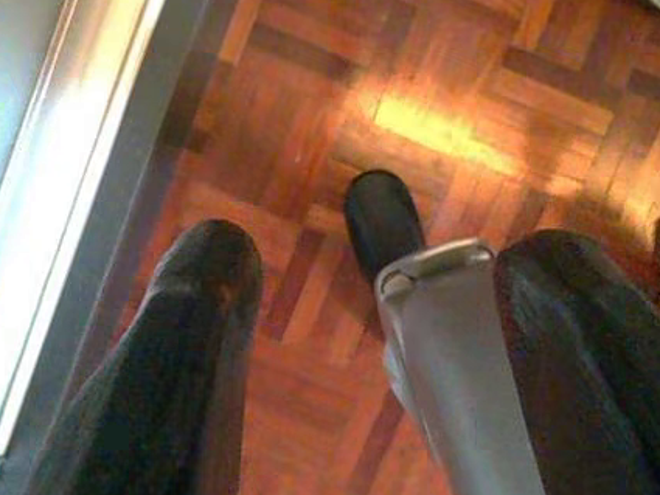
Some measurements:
> the depth at the metal floor track @ (97,151)? Answer in cm.
54.7
> Please tell me the depth of the parquet floor @ (452,41) as seen from the camera. Answer in cm.
62.4
> Tell me the distance between the camera and the spot at (33,371). Answer in cm.
57.1
> Looking at this photo, what's the depth of the spot at (277,132)? Answer in cm.
65.6
> Along the viewing direction, how far away is the spot at (437,174)? Answer in cm.
64.6
> Measured from the camera, is the spot at (53,245) farther than the spot at (351,424)?
No.
